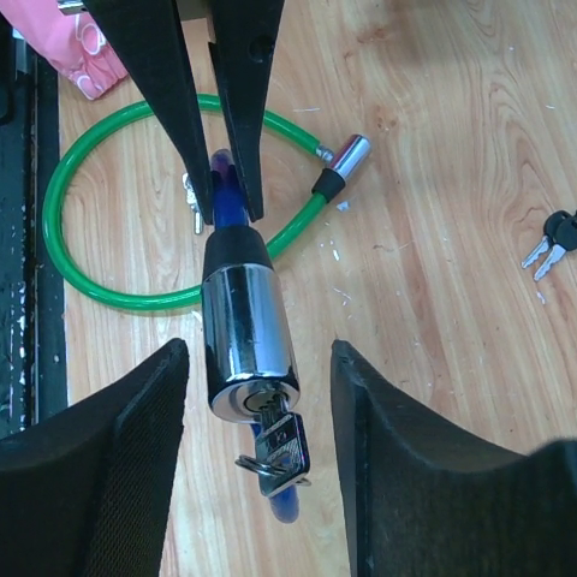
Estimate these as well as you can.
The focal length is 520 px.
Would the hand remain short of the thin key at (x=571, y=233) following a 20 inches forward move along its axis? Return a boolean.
false

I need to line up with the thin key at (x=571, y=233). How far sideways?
Probably 218 millimeters to the right.

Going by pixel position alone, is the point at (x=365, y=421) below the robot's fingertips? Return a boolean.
True.

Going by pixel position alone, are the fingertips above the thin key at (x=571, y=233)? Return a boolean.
False.

